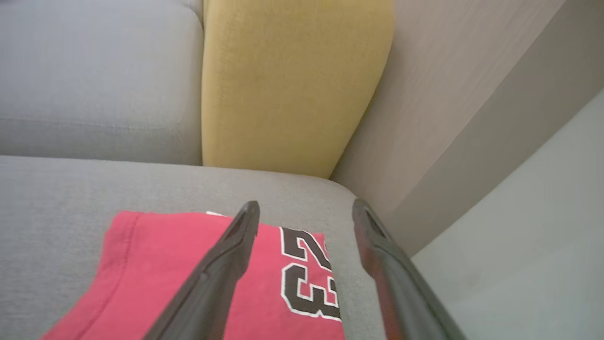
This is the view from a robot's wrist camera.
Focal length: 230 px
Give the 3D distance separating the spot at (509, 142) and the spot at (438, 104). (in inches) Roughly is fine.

Close to 4 in.

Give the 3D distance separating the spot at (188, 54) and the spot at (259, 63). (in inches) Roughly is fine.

Close to 20 in.

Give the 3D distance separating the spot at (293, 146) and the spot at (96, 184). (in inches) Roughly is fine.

Close to 12 in.

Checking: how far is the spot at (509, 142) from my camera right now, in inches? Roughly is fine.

About 12 in.

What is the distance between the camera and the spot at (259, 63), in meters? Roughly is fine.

Somewhere near 0.36 m.

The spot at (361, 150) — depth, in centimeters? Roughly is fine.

52 cm, roughly.

